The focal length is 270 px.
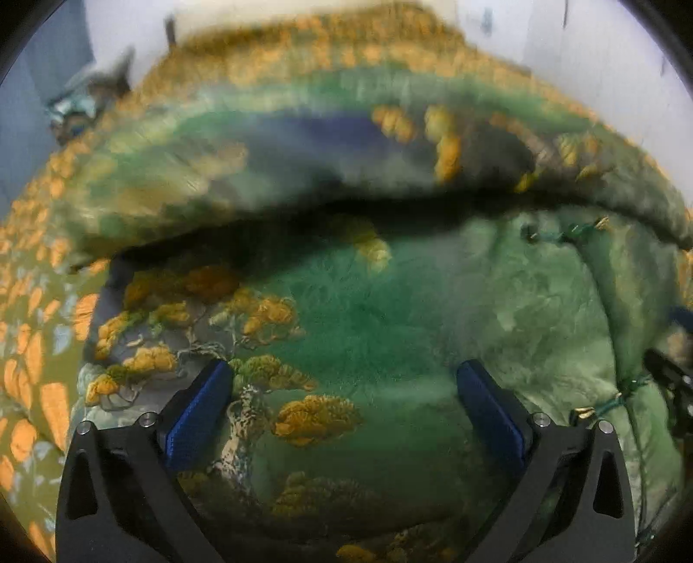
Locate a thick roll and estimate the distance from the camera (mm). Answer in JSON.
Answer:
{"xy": [303, 173], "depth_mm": 84}

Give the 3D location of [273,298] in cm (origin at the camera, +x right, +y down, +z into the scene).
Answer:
(-3.0, 0.6, 11.2)

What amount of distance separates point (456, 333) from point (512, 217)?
0.071m

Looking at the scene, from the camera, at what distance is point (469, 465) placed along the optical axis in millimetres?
76

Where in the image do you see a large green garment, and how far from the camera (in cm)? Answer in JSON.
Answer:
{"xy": [390, 320], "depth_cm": 10.8}

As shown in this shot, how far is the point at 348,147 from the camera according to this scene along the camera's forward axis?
86 millimetres

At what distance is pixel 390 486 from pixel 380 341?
0.058 m

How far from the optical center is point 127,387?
8.9cm

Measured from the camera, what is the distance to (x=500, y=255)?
11.4cm

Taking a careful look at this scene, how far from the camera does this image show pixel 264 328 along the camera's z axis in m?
0.107

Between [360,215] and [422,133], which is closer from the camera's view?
[422,133]

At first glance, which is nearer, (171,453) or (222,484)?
(171,453)

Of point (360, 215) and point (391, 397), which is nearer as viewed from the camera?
point (391, 397)

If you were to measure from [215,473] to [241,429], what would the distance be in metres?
0.023

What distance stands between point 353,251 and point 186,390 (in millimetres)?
89

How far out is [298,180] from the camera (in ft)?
0.277

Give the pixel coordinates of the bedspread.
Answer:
[39, 346]

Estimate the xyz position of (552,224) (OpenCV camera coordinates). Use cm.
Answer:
(11.6, -3.4, 11.3)

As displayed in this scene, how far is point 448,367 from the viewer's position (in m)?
0.100

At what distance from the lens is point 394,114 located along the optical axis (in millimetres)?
89
